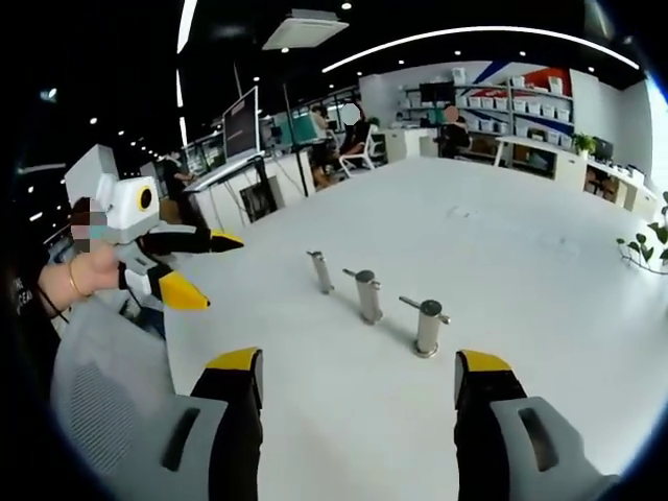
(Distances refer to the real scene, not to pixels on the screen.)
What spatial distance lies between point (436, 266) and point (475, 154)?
5.08 meters

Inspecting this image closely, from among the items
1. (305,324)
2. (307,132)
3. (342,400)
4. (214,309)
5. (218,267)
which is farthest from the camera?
(307,132)

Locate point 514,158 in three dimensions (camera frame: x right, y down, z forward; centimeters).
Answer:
(335.2, -193.8, 320.8)

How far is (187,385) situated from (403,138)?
12.036ft

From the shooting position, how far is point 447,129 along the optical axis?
329.4 cm

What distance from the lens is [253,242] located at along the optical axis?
478mm

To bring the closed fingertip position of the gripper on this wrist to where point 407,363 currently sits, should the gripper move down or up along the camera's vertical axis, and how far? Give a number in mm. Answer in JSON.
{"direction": "down", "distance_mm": 46}

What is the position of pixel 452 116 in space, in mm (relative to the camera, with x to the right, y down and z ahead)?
(1874, -2472, 3077)

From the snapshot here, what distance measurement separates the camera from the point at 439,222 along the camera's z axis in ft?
1.35

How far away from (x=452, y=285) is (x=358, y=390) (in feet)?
0.59

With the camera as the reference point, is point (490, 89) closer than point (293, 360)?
No

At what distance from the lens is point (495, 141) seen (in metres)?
3.62

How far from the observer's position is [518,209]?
0.41 meters

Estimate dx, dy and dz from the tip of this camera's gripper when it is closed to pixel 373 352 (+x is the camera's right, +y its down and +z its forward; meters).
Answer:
(0.022, 0.040, 0.087)

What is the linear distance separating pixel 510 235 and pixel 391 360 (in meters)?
0.33

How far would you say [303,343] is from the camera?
0.767ft

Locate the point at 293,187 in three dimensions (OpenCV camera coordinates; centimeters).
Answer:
(-55.4, -68.2, 214.2)

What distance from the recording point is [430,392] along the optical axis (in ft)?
0.53

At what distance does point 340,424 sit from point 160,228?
0.29 metres

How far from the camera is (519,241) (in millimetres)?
313

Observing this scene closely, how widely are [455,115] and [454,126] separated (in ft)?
0.77

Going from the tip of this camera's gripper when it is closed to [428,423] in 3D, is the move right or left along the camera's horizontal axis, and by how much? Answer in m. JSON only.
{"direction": "right", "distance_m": 0.064}

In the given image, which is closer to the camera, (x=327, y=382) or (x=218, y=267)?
(x=327, y=382)

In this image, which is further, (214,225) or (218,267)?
(214,225)

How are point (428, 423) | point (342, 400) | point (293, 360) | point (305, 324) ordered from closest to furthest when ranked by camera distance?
1. point (428, 423)
2. point (342, 400)
3. point (293, 360)
4. point (305, 324)

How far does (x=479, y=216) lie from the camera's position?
0.41 metres

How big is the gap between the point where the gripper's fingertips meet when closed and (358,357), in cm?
9.6
